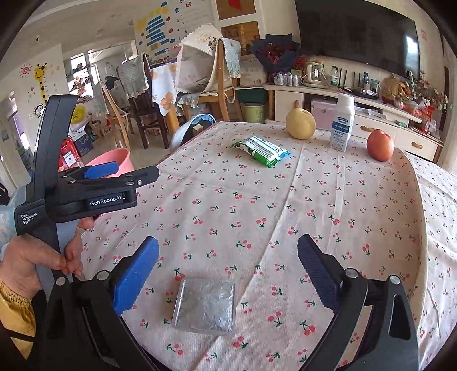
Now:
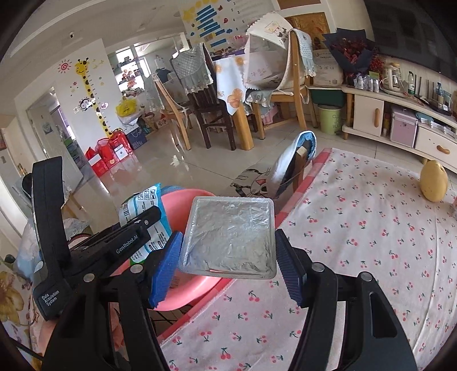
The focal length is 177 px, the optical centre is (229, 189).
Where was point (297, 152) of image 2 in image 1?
[193, 127]
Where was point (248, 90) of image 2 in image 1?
[179, 93]
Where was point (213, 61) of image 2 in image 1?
[151, 69]
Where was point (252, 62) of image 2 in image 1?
[183, 68]
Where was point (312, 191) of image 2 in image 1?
[190, 143]
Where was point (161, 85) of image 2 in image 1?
[107, 91]
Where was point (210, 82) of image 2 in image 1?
[146, 87]
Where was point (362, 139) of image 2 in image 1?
hidden
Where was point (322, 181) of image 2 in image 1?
[201, 138]
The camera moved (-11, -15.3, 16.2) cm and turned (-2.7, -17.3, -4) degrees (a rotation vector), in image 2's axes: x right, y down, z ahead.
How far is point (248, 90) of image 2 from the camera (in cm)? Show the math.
Same point in image 1: (179, 93)
Lens distortion: too large to triangulate
Depth by eye ~ 123.5 cm
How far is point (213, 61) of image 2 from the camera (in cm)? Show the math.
Same point in image 1: (151, 69)
Lens distortion: too large to triangulate
Depth by eye ~ 98.4 cm
